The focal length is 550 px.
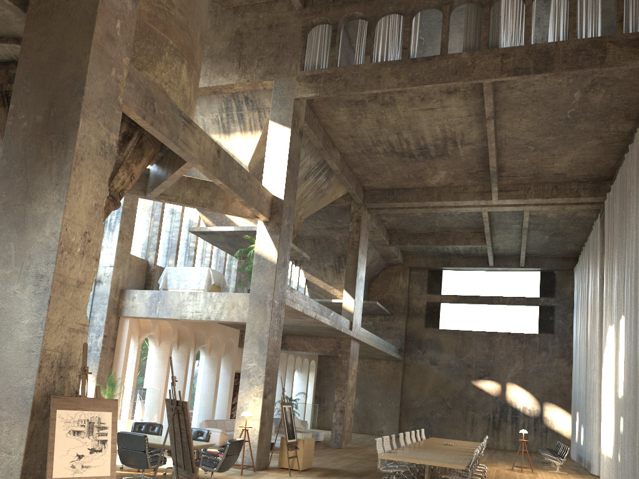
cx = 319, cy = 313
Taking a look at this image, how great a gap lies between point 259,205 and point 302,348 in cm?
848

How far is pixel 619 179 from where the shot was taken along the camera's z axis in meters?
15.2

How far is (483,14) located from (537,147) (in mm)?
4920

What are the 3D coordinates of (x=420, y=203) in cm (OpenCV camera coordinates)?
(360, -393, 1947)

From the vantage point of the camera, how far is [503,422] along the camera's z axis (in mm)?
26162

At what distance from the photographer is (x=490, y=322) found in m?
54.6

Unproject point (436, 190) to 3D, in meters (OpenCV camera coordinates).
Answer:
(4.12, -4.33, 19.30)

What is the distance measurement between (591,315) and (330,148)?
35.8 feet

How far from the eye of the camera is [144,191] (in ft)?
39.3

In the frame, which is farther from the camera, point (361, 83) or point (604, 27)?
point (604, 27)

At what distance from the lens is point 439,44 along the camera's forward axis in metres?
18.3

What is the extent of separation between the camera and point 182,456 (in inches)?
293

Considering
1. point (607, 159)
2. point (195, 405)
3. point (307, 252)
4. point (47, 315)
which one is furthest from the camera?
point (195, 405)

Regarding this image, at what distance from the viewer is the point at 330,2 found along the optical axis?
13379 millimetres

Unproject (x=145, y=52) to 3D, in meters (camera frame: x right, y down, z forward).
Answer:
(-2.76, -4.15, 8.70)

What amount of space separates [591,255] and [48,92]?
19134mm

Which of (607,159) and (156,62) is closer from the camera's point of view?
(156,62)

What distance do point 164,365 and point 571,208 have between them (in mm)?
14339

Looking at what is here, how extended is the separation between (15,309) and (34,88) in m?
2.60

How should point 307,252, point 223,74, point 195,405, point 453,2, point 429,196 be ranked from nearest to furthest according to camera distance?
point 453,2, point 223,74, point 429,196, point 307,252, point 195,405

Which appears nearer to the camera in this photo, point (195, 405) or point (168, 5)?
point (168, 5)

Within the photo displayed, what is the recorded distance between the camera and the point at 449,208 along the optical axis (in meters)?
19.7

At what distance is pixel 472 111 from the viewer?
1416cm
